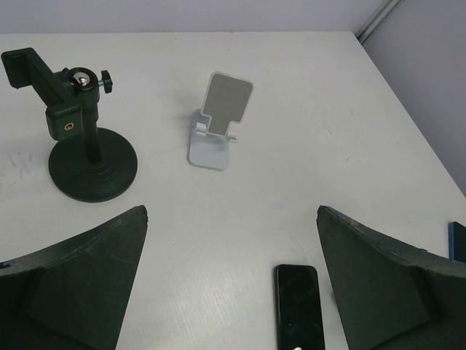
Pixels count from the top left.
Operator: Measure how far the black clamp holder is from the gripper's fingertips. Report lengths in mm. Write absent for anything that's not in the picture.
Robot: 298 mm.
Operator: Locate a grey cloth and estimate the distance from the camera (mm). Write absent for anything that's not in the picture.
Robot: absent
